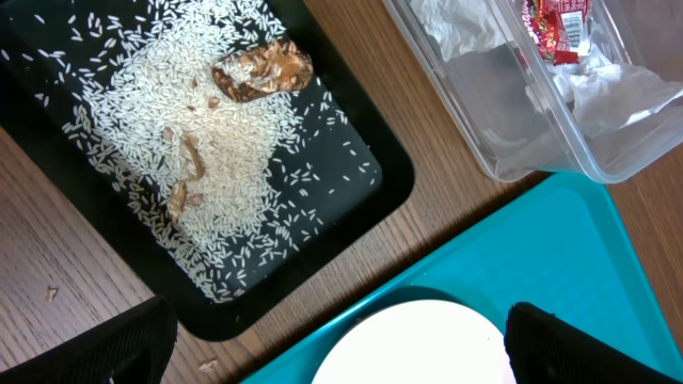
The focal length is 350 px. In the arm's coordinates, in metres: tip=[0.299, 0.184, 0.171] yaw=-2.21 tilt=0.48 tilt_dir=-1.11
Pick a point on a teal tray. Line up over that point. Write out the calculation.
Teal tray: pixel (546, 255)
Where the gripper would land: (289, 229)
Offset right in the picture ≈ 0.235 m
Offset up in the picture ≈ -0.030 m
Picture right, in the arm's axes = (cos(yaw), sin(yaw)) = (cos(-2.21), sin(-2.21)) = (-0.597, -0.803)
Picture up, in the arm's axes = (-sin(yaw), cos(yaw)) = (0.803, -0.597)
Move = offset right · picture right + offset up · picture up = 0.235 · (-0.597, -0.803) + (-0.030) · (0.803, -0.597) = (-0.164, -0.171) m
New position = tip + move = (0.299, 0.184) + (-0.164, -0.171) = (0.135, 0.013) m
Distance to move = √((-0.164)² + (-0.171)²) = 0.237 m
Already lined up (within 0.02 m)? 0.237 ≥ 0.02, so no
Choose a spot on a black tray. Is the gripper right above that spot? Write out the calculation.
Black tray: pixel (217, 321)
Where the gripper would land: (289, 229)
Offset right in the picture ≈ -0.052 m
Offset up in the picture ≈ -0.061 m
Picture right, in the arm's axes = (cos(yaw), sin(yaw)) = (cos(-2.21), sin(-2.21)) = (-0.597, -0.803)
Picture up, in the arm's axes = (-sin(yaw), cos(yaw)) = (0.803, -0.597)
Move = offset right · picture right + offset up · picture up = -0.052 · (-0.597, -0.803) + (-0.061) · (0.803, -0.597) = (-0.018, 0.078) m
New position = tip + move = (0.299, 0.184) + (-0.018, 0.078) = (0.281, 0.262) m
Distance to move = √((-0.018)² + 0.078²) = 0.080 m
Lined up (within 0.02 m)? 0.080 ≥ 0.02, so no
